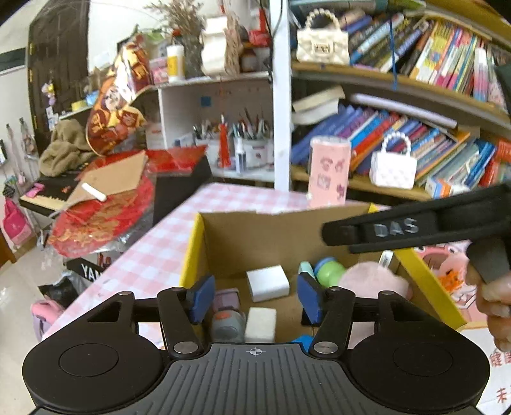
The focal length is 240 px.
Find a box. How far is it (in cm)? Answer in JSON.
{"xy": [231, 244], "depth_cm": 31.2}
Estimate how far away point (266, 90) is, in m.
0.758
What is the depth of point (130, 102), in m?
0.611
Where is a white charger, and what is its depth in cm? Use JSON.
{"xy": [268, 282], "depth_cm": 30.5}
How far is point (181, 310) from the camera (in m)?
0.081
